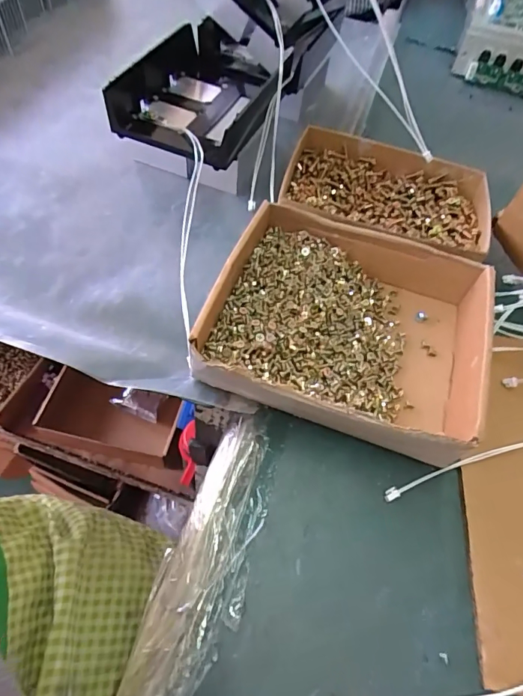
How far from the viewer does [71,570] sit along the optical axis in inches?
14.62

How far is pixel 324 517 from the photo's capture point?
1.038ft

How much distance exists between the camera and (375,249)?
41.4cm

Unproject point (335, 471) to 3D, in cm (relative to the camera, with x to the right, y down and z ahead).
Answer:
(5.5, 9.3, 33.3)

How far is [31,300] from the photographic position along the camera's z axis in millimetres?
398

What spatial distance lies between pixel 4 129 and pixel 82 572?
53.8 centimetres

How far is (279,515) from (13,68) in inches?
28.37

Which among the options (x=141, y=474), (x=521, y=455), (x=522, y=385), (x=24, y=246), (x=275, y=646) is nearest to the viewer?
(x=275, y=646)

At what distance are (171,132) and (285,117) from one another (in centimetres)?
16.7

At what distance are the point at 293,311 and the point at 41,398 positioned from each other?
1.917 feet

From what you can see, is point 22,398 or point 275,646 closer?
point 275,646

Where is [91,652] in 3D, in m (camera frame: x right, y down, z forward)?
(-0.138, 0.248, 0.363)

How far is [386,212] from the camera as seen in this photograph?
47.7 cm

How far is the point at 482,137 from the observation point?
64.9 cm

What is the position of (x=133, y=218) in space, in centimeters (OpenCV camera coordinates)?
(-13.8, -14.1, 48.2)

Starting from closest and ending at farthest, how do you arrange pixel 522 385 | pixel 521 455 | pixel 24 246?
pixel 521 455
pixel 522 385
pixel 24 246

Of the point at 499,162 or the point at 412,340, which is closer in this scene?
the point at 412,340

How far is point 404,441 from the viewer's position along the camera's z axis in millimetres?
308

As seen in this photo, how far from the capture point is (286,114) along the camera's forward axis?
1.859 feet

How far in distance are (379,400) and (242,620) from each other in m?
0.184

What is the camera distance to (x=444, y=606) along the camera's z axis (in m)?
0.291

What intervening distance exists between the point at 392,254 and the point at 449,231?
0.090 metres

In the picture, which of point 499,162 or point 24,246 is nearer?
point 24,246
